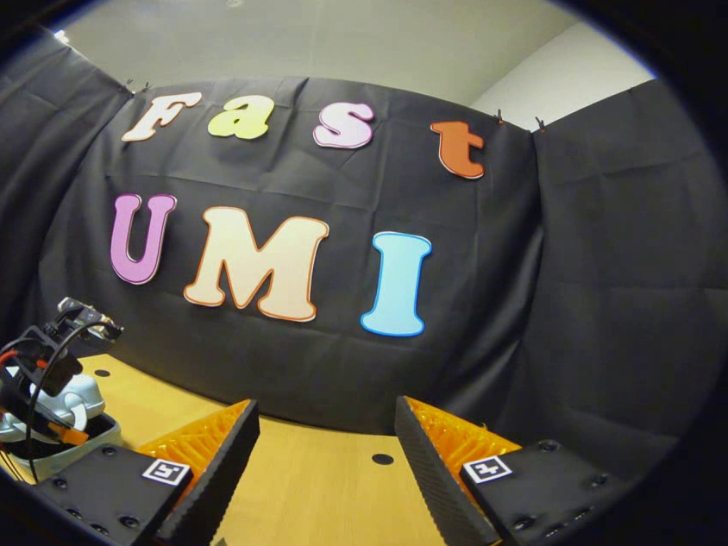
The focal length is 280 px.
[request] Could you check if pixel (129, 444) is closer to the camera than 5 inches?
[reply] No.
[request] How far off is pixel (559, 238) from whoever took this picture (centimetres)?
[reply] 76.2
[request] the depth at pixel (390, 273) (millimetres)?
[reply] 736
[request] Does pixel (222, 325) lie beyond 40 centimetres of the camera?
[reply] Yes.
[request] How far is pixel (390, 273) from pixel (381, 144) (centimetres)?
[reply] 47.9
